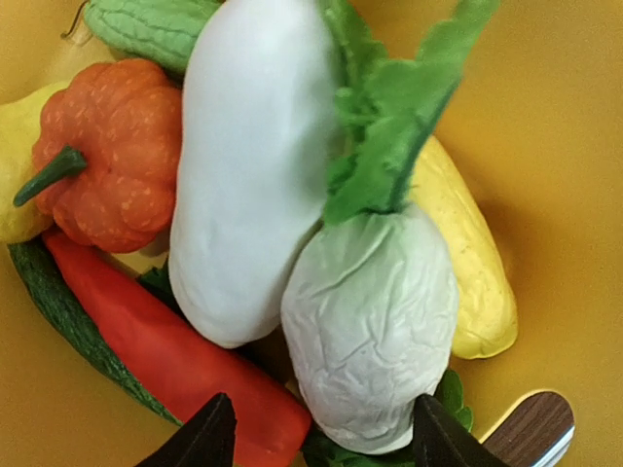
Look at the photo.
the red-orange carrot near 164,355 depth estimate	11.8 cm
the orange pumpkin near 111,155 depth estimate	9.4 cm
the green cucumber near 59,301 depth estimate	13.0 cm
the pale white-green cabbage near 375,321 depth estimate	7.5 cm
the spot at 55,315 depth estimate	12.8 cm
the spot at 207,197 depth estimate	8.2 cm
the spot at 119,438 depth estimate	11.8 cm
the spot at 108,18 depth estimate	9.9 cm
